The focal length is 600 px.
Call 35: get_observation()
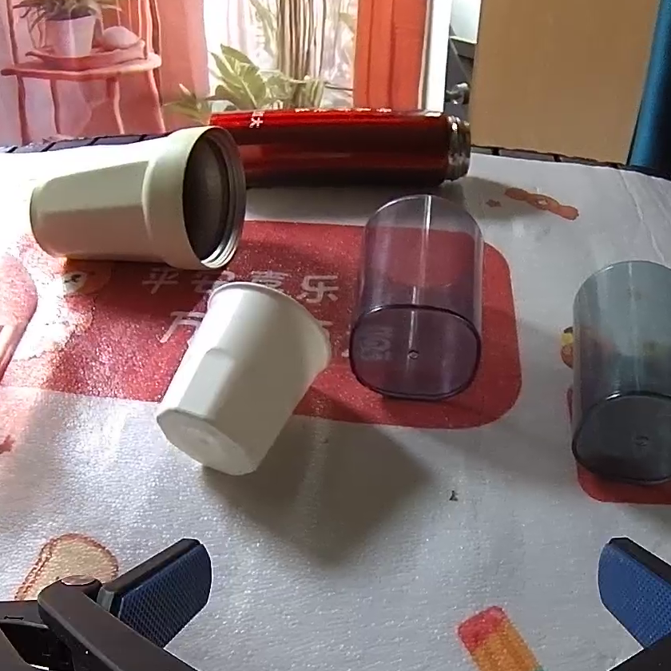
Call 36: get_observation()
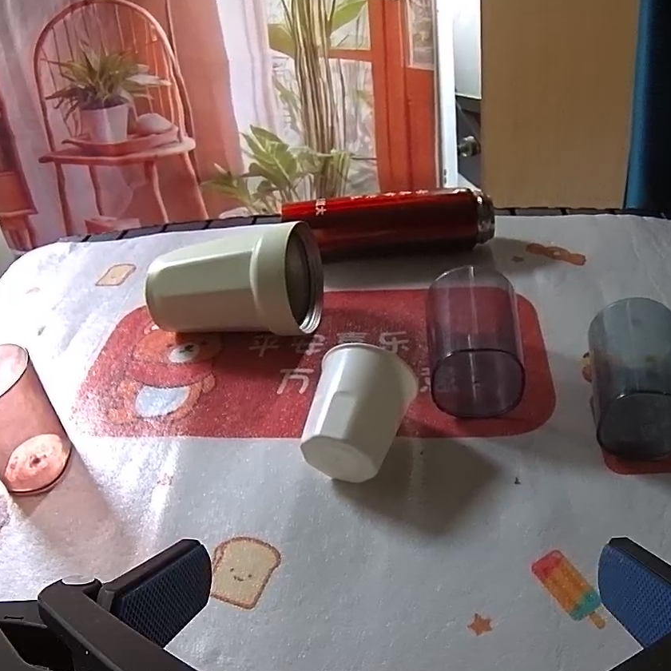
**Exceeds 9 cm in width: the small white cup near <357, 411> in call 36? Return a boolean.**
False

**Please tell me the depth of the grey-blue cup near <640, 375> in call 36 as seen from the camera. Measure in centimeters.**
Around 33.6 cm.

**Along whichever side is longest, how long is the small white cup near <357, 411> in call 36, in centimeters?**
It's about 8.4 cm long.

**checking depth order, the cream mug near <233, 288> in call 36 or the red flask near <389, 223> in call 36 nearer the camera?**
The cream mug is nearer.

